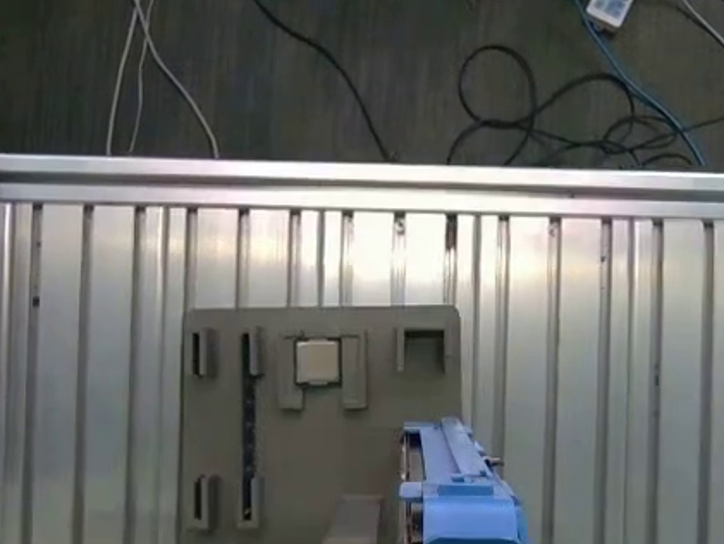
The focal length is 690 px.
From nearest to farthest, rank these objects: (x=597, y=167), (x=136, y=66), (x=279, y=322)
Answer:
(x=279, y=322) < (x=597, y=167) < (x=136, y=66)

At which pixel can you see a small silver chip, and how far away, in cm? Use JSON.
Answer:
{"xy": [317, 358], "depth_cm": 50.7}

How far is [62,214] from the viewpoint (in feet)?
1.80

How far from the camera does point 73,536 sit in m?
0.53

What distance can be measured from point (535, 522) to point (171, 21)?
1.29 meters

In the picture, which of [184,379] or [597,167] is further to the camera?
[597,167]

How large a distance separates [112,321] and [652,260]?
42.1cm

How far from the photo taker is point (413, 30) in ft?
4.65

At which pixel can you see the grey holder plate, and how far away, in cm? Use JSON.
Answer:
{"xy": [220, 422], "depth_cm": 51.7}

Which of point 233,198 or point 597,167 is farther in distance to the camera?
point 597,167

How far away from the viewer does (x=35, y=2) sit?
1.48 m

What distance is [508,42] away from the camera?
140.1 centimetres

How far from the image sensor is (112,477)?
52.6 centimetres

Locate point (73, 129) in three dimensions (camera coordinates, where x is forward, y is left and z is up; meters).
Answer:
(1.450, 0.583, 0.285)

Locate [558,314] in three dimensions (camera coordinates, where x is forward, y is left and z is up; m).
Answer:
(0.518, -0.152, -0.033)

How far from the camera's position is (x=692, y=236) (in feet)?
1.69

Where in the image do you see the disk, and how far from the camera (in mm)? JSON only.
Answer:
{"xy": [461, 532], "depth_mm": 120}

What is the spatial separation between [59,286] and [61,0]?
3.788ft

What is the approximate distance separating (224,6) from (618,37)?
2.637 ft

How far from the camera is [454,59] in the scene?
55.33 inches
